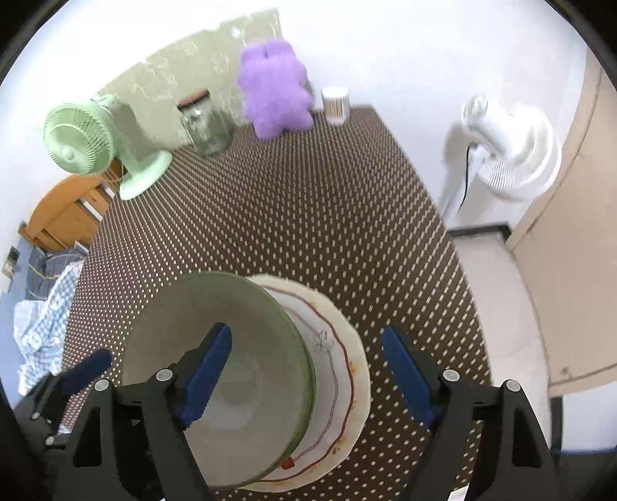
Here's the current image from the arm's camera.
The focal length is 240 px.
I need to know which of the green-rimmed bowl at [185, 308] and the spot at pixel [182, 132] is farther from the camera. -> The more distant is the spot at pixel [182, 132].
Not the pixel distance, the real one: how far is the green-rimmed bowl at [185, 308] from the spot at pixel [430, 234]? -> approx 10.9 inches
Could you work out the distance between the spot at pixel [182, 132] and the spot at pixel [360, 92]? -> roughly 18.1 inches
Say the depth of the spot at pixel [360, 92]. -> It's about 17.7 inches away.
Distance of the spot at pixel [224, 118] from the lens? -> The camera is 19.0 inches from the spot at pixel [224, 118].
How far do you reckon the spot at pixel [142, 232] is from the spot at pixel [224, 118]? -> That's roughly 13.3 inches.
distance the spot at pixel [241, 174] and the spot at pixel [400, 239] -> Best guess: 11.3 inches.
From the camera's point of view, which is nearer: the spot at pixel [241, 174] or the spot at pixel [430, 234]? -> That's the spot at pixel [430, 234].
